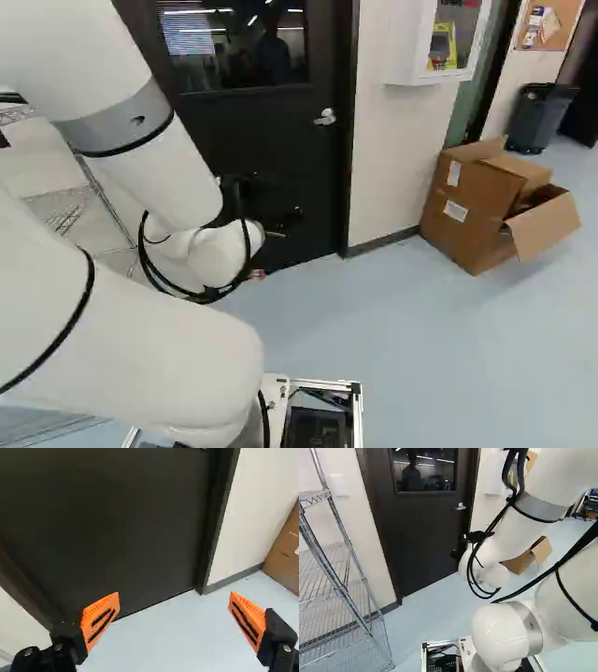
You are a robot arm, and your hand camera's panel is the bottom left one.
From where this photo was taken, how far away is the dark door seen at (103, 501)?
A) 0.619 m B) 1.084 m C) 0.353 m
A
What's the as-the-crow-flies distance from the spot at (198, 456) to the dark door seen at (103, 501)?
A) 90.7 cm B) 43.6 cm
B
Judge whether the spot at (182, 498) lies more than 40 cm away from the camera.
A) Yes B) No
A
